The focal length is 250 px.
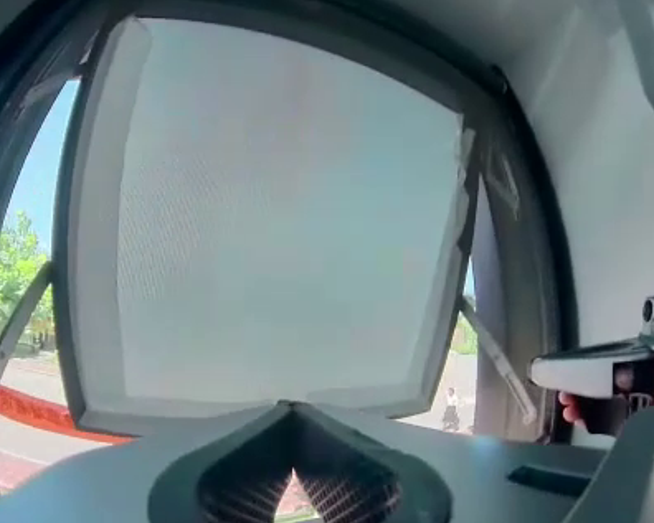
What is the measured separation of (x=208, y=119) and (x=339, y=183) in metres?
0.256

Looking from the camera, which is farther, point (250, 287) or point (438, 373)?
point (438, 373)

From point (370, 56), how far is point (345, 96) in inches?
3.99

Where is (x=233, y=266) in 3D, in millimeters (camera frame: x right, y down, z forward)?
(-156, 8, 399)

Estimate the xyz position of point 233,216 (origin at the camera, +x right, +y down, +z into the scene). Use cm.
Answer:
(-15.3, -7.5, 39.0)

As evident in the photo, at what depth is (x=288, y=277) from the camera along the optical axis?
438 mm

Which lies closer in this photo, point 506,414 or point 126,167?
point 126,167

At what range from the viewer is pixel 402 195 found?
51.6cm

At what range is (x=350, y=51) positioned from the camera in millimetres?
418

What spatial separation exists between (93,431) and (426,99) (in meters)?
0.990

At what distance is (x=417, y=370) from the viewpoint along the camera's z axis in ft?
1.936

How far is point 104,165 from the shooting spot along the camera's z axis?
297 mm

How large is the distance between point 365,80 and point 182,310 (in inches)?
22.71

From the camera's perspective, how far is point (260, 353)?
0.431 meters

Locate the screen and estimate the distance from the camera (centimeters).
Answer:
(283,216), 42.4 centimeters

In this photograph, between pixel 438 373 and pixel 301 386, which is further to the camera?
pixel 438 373

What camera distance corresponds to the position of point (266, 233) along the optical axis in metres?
0.415

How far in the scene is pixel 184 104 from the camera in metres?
0.337
